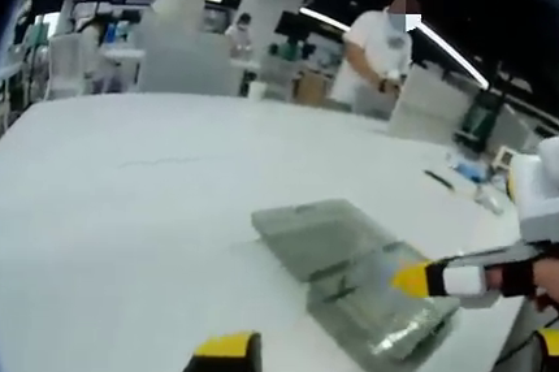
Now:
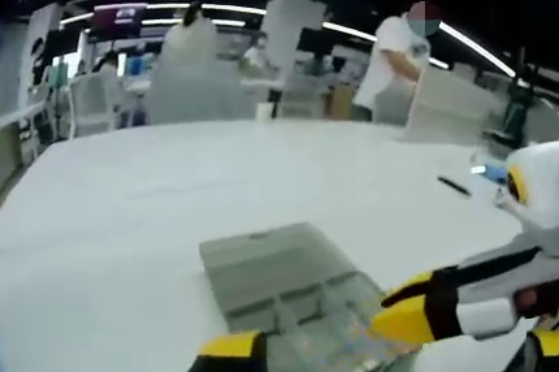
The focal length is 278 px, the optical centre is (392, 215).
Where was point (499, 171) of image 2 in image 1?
[473, 170]
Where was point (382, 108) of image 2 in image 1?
[361, 101]
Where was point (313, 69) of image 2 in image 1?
[288, 54]
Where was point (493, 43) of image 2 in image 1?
[464, 46]
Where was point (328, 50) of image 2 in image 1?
[303, 36]
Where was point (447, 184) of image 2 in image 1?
[434, 178]
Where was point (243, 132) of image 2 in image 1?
[237, 109]
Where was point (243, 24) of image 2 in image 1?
[220, 0]
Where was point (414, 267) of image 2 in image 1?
[427, 245]
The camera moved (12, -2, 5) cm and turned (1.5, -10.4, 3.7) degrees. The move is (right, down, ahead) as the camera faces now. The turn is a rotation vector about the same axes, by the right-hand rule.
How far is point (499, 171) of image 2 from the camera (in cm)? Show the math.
Same point in image 1: (473, 170)
Lens distortion: too large to triangulate
Estimated depth ≈ 105.9 cm
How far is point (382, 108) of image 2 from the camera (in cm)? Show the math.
Same point in image 1: (361, 101)
Lens distortion: too large to triangulate
Estimated depth ≈ 156.1 cm
